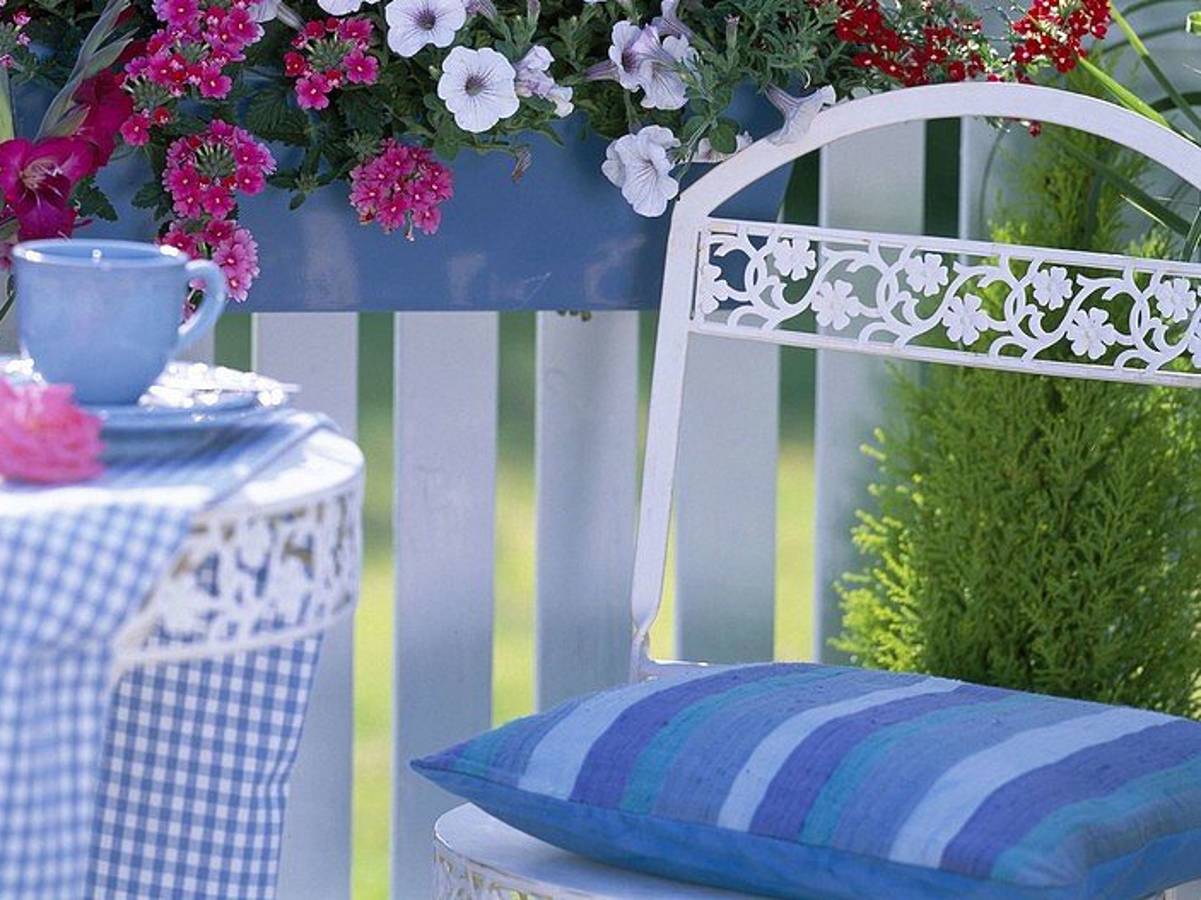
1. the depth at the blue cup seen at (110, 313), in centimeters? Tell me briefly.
From the lens, the blue cup seen at (110, 313) is about 187.6cm away.
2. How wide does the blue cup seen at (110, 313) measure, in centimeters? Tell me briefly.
The blue cup seen at (110, 313) is roughly 11.0cm across.
